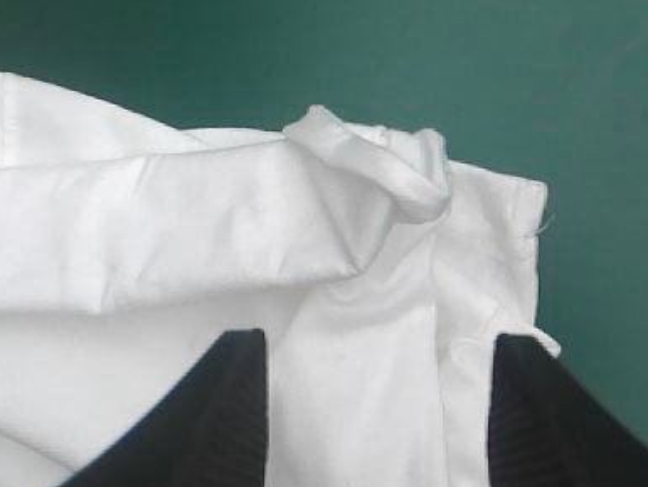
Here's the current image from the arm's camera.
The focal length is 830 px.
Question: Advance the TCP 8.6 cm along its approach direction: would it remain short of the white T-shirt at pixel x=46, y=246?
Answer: yes

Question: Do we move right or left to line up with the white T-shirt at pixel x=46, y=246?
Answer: left

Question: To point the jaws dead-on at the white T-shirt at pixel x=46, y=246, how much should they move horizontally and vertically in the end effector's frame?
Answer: left by 9.4 cm, down by 3.1 cm

